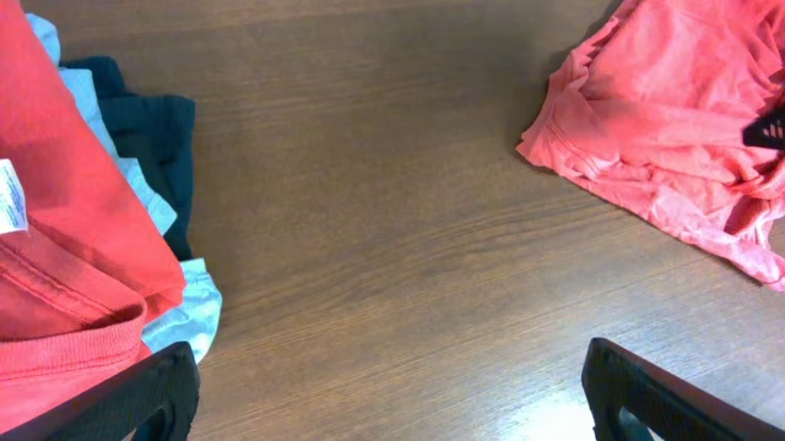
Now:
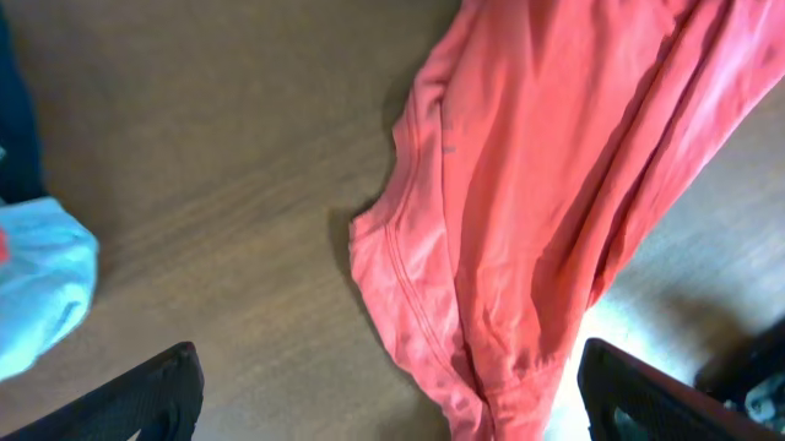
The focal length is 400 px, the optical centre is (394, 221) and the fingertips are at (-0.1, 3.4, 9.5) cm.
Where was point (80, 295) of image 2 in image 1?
[204, 344]
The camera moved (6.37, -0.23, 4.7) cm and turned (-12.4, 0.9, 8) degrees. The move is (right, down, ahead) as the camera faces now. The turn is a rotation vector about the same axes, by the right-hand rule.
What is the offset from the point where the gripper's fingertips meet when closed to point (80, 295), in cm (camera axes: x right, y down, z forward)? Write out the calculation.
In image 1: (204, 344)
Lens distortion: small
Corrected for the turn = (204, 344) rotated by (12.4, -0.9, -8) degrees = (218, 279)
Shift in x = 218 - 80 = 138 px
Pixels from centre = 218 - 394 = -176 px
Depth = (focal length * move right - pixels from centre * move ahead) / shift = (400 * 6.37 - (-176) * 4.7) / 138 = (2548 - (-827.2)) / 138 = 3375.2 / 138 = 24.5 cm
Right of the camera ~ -19.5 cm
Down from the camera ~ 4.7 cm
From the fingertips = (right, down, depth) - fingertips = (-19.5, 4.7, 24.5) - (-0.1, 3.4, 9.5) = (-19.4, 1.3, 15.0) cm
Between the fingers? no
